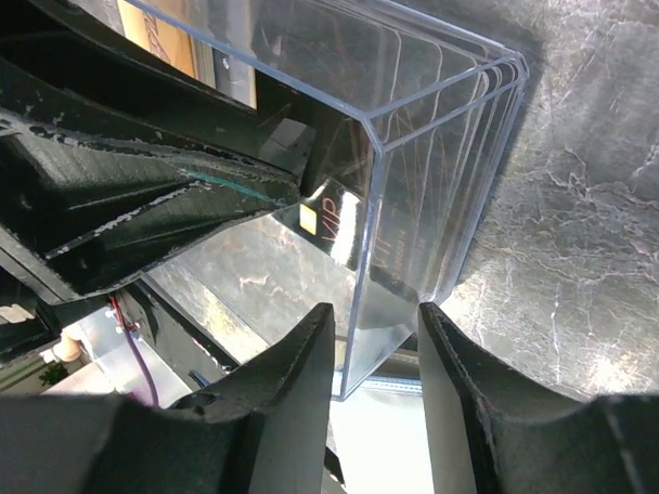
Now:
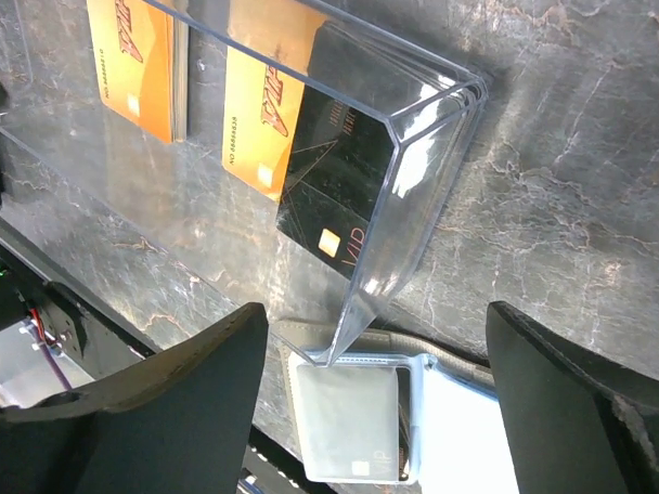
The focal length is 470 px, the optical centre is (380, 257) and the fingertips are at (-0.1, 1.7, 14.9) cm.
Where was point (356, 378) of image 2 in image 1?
[394, 405]
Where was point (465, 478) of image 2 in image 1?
out of view
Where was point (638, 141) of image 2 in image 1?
out of view
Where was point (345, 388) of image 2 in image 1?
[384, 414]
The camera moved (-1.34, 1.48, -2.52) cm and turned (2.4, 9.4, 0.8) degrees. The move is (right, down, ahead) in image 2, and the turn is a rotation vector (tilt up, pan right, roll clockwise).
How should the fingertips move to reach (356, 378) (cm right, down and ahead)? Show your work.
In image 1: (394, 405)
Lens distortion: small
Without the rotation = (394, 405) rotated by (-2.4, -9.4, -0.8) degrees = (318, 429)
Disparity in y = 429 − 378 = 51 px
Pixels from centre = 429 − 257 = 172 px
Depth = (focal length × move down − pixels from centre × move ahead) ÷ disparity = (470 × 1.48 − 172 × (-2.52)) ÷ 51 = (695.6 − (-433.44)) ÷ 51 = 1129.04 ÷ 51 = 22.1 cm
Right of the camera = (x − centre x) × depth ÷ focal length = (356 − 380) × 22.1 ÷ 470 = -1.1 cm
Down from the camera = (y − centre y) × depth ÷ focal length = (378 − 257) × 22.1 ÷ 470 = 5.7 cm
From the fingertips = (right, down, depth) − fingertips = (-1.1, 5.7, 22.1) − (-0.1, 1.7, 14.9) = (-1.0, 4.0, 7.2) cm
If I closed now, would that point be between the fingertips? no
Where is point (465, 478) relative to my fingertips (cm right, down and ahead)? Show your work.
In image 1: out of view, so can't triangulate
Depth by eye ≈ 22.7 cm
Right of the camera = (x − centre x) × depth ÷ focal length = (465 − 380) × 22.7 ÷ 470 = 4.1 cm
Down from the camera = (y − centre y) × depth ÷ focal length = (478 − 257) × 22.7 ÷ 470 = 10.7 cm
From the fingertips = (right, down, depth) − fingertips = (4.1, 10.7, 22.7) − (-0.1, 1.7, 14.9) = (4.2, 9.0, 7.8) cm
If I closed now, would that point be between the fingertips? no
